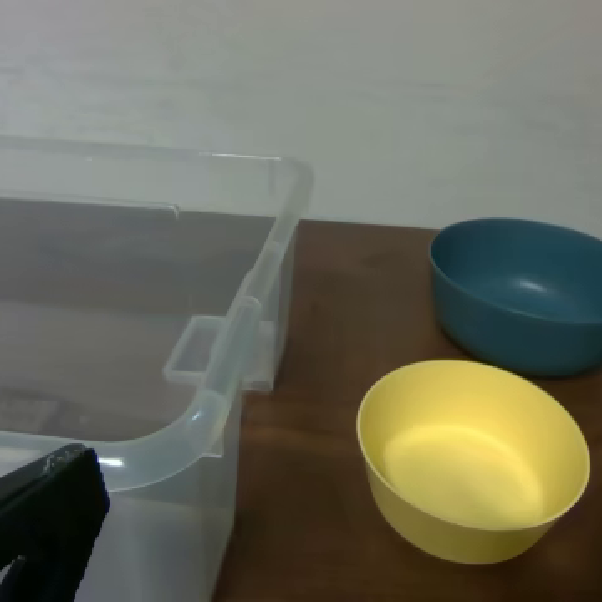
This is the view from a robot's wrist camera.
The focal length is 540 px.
If the camera wanted to lean toward the dark blue bowl at x=544, y=295, which way would it lean, left or right?
right

For the yellow bowl at x=472, y=443 to come early in a sideways sweep across the picture, which side should the sweep start on, right or left?
right

